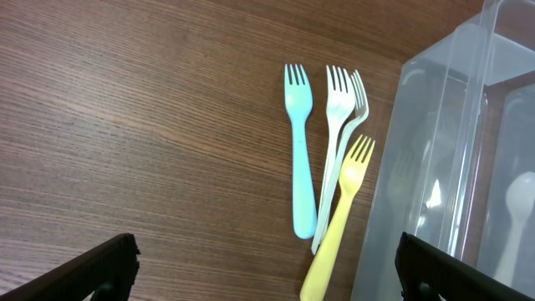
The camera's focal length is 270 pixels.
Which side of centre, right or left, is the only one the yellow fork at <357, 157> is present in? Answer: right
If the yellow fork at <357, 157> were moved across to the opposite side of the gripper, which way would it go in the image, right or left? Answer: left
Starting at the middle of the photo, does the path to the white fork at <361, 99> head towards or away from the right border? Answer: towards
